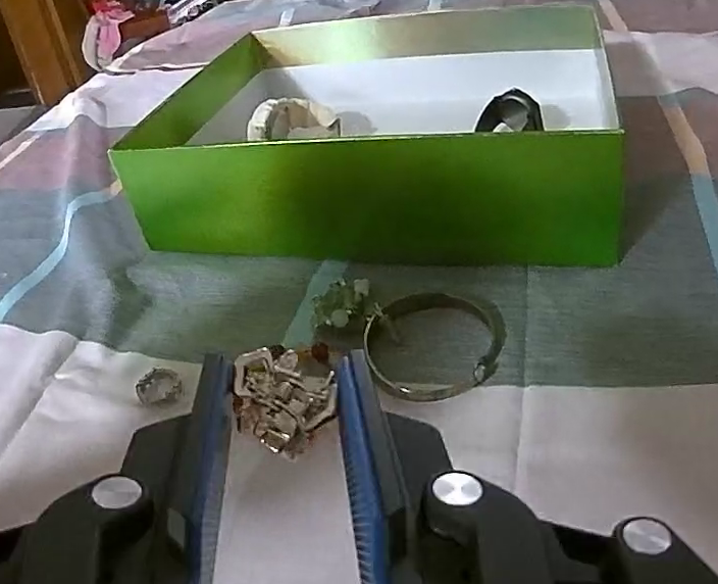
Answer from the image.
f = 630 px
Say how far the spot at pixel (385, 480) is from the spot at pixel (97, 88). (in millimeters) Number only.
742
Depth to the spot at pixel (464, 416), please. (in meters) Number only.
0.247
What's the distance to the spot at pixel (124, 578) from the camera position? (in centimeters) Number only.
6.9
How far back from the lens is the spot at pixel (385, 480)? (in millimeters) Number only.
85
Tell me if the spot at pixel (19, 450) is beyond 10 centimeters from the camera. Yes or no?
yes
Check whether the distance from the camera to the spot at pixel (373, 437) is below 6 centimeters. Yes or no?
no
